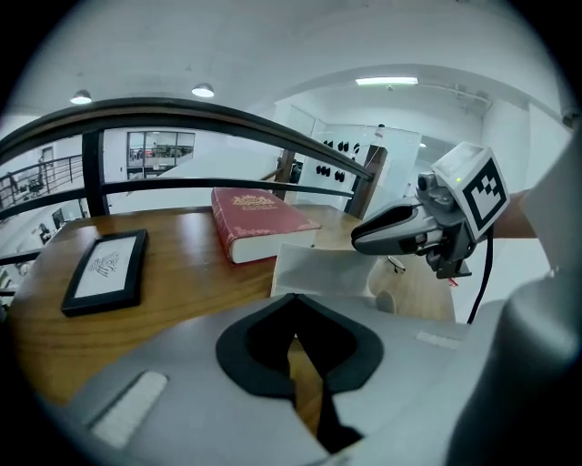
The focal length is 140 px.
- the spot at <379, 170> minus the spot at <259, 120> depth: 703 mm
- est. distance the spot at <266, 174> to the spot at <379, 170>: 1649 mm
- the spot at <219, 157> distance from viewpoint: 1634 mm
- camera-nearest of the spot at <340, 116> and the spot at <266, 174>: The spot at <266, 174>
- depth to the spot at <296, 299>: 102 mm
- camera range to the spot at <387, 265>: 288 mm
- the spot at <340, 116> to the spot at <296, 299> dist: 4393 mm
